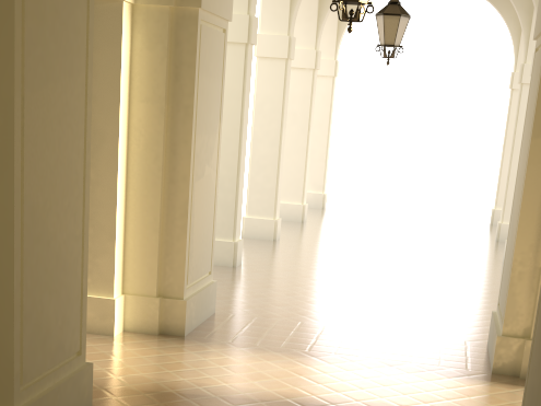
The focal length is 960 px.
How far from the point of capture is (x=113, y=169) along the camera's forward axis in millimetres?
10654

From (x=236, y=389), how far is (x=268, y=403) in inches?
19.6

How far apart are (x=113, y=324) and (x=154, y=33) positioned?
10.4 ft

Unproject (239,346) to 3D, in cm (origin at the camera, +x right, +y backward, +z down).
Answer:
(-35, -1076, 161)

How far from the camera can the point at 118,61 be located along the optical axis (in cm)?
1055

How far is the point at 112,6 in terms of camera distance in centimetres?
1051

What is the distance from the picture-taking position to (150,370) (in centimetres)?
947

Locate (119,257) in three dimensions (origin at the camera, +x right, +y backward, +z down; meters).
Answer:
(-1.70, -10.88, 0.62)

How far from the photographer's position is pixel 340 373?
9902 millimetres

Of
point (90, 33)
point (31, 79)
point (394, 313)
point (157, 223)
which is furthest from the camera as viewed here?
point (394, 313)

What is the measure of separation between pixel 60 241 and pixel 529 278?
532 centimetres

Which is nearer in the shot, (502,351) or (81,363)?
(81,363)

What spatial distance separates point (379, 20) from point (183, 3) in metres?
3.90

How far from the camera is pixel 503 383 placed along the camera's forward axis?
10.0 m

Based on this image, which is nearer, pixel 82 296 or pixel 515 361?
pixel 82 296

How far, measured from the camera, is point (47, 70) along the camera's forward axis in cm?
693

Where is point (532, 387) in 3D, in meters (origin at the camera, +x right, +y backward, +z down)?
(1.89, -6.80, 1.32)

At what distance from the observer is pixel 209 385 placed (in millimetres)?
9089

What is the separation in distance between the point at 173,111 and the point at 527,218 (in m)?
3.99

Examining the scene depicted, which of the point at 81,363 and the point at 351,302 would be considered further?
the point at 351,302

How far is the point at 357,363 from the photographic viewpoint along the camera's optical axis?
408 inches

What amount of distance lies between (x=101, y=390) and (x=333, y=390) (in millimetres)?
2274

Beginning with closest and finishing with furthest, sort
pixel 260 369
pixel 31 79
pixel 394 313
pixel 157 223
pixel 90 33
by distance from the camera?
pixel 31 79 → pixel 90 33 → pixel 260 369 → pixel 157 223 → pixel 394 313
